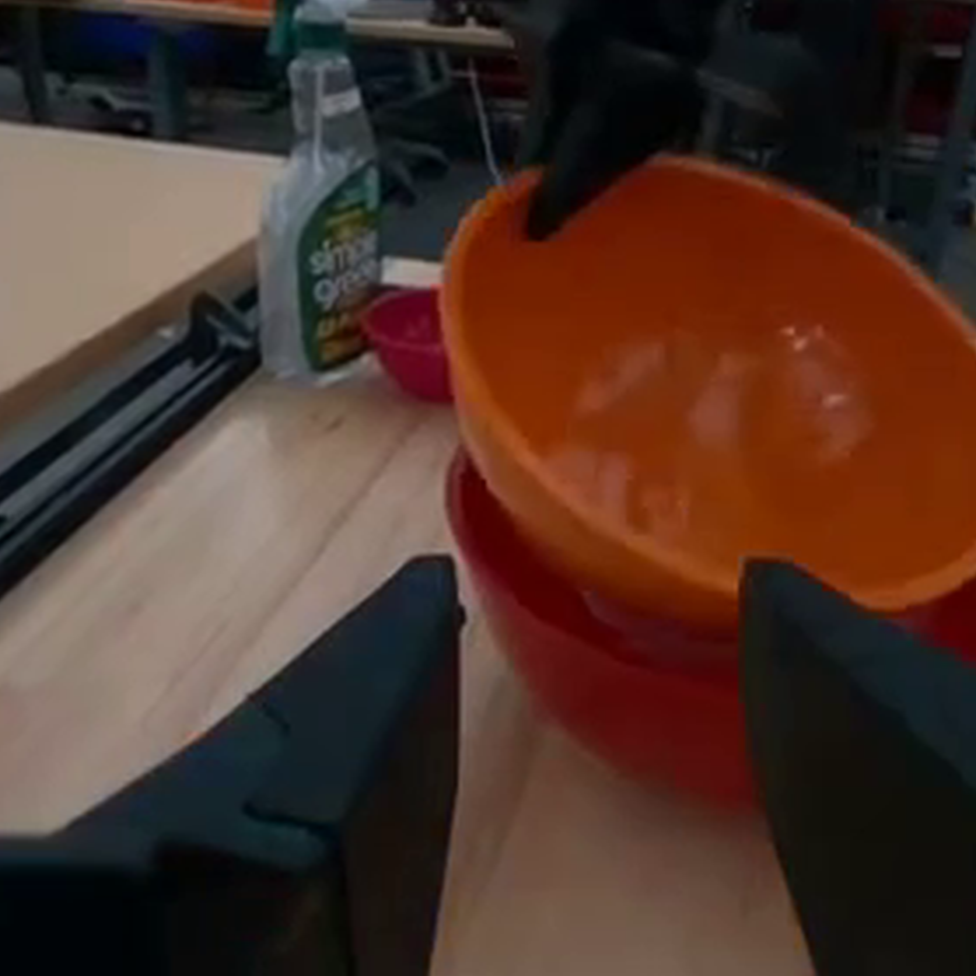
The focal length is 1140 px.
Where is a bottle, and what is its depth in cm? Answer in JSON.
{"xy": [323, 204], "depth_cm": 73.7}
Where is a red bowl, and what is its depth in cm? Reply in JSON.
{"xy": [400, 323], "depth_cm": 79.6}
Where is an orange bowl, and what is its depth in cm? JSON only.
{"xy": [736, 397], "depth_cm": 46.7}
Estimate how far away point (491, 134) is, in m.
3.696
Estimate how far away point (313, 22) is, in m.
0.695
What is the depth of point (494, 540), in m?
0.447
